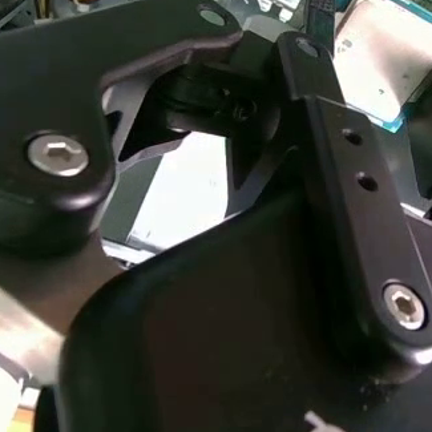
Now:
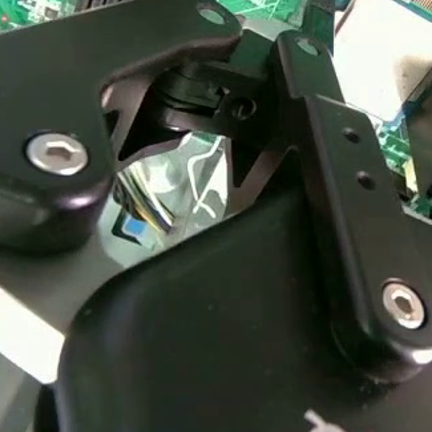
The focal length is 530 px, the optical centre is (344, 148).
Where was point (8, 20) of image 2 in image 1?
out of view
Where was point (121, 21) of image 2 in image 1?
on the gripper
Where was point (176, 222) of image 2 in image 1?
hidden
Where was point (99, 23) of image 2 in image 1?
on the gripper
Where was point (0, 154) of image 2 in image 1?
on the gripper
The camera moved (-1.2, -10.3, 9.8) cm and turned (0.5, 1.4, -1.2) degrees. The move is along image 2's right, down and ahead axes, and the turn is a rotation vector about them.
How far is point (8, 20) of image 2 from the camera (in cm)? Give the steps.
In image 1: out of view, so can't triangulate
Depth by eye ~ 17.8 cm
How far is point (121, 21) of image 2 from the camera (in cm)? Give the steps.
In image 1: it moves with the camera, so can't triangulate
Depth by eye ~ 9.3 cm
